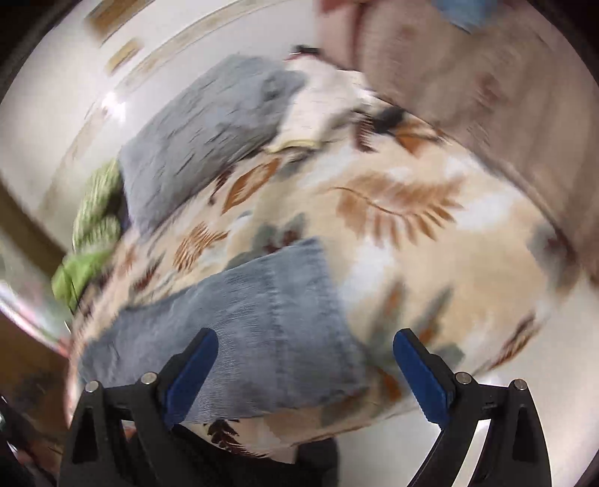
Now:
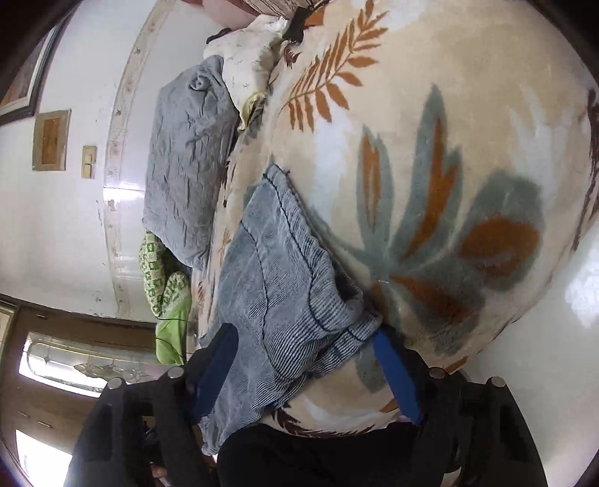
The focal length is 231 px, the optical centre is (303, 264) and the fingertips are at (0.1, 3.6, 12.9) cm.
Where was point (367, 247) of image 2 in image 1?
[369, 345]
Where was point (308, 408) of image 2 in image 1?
[261, 425]
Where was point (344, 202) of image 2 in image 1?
[366, 312]
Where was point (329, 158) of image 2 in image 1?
[366, 273]
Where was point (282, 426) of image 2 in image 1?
[209, 434]
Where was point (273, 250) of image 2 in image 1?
[297, 309]
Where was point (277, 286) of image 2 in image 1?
[291, 339]
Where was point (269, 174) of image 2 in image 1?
[311, 246]
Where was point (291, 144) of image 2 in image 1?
[332, 229]
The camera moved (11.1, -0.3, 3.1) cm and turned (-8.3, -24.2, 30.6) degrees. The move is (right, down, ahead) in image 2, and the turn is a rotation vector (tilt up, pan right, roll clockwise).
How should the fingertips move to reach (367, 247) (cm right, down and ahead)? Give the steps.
Match in image 1: (369, 345)
Lens distortion: small
Corrected for the turn = (369, 345) rotated by (8.3, 24.2, -30.6) degrees = (524, 242)
Parallax in x = 524 − 367 = 157 px
Pixels from centre = 524 − 303 = 221 px
Depth = (focal length × move right − pixels from centre × move ahead) ÷ parallax = (231 × 11.1 − 221 × 3.1) ÷ 157 = (2564.1 − 685.1) ÷ 157 = 1879 ÷ 157 = 12.0 cm
Right of the camera = (x − centre x) × depth ÷ focal length = (367 − 303) × 12.0 ÷ 231 = 3.3 cm
Down from the camera = (y − centre y) × depth ÷ focal length = (247 − 264) × 12.0 ÷ 231 = -0.9 cm
Offset = (right, down, depth) − fingertips = (3.3, -0.9, 12.0) − (0.1, 3.6, 12.9) = (3.2, -4.5, -0.9) cm
Between the fingers? no
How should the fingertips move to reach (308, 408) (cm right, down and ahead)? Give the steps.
Match in image 1: (261, 425)
Lens distortion: noticeable, but triangulation still works here
Corrected for the turn = (261, 425) rotated by (8.3, 24.2, -30.6) degrees = (436, 365)
Parallax in x = 436 − 308 = 128 px
Pixels from centre = 436 − 303 = 133 px
Depth = (focal length × move right − pixels from centre × move ahead) ÷ parallax = (231 × 11.1 − 133 × 3.1) ÷ 128 = (2564.1 − 412.3) ÷ 128 = 2151.8 ÷ 128 = 16.8 cm
Right of the camera ≈ 0.4 cm
Down from the camera ≈ 12.2 cm
Offset = (right, down, depth) − fingertips = (0.4, 12.2, 16.8) − (0.1, 3.6, 12.9) = (0.3, 8.6, 3.9) cm
Between the fingers? no
